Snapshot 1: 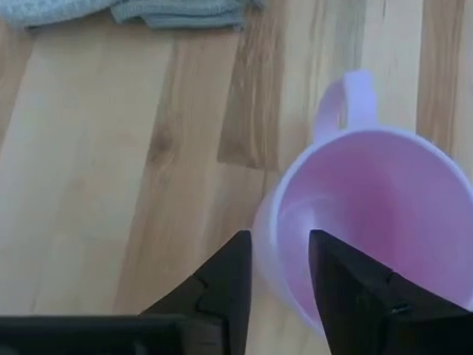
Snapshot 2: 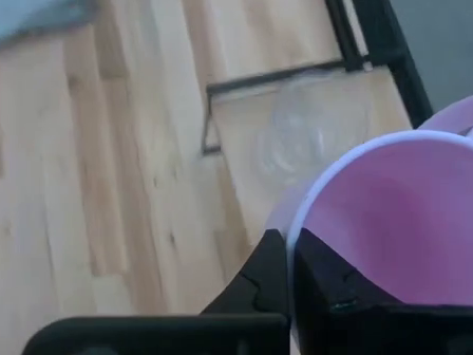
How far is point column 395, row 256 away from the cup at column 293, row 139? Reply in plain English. Estimated: 18.6 cm.
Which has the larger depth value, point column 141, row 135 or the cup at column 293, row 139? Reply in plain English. That would be point column 141, row 135.
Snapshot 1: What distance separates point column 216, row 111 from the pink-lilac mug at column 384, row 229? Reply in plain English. I'd say 12.5 cm.
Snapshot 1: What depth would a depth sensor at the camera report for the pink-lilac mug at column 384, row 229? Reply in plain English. 18.1 cm.
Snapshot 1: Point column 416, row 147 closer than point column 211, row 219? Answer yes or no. yes
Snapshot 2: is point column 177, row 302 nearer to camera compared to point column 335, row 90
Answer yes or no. no
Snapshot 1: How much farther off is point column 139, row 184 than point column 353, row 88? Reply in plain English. 6.5 cm farther.
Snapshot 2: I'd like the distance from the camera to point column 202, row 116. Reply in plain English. Its depth is about 48.1 cm.
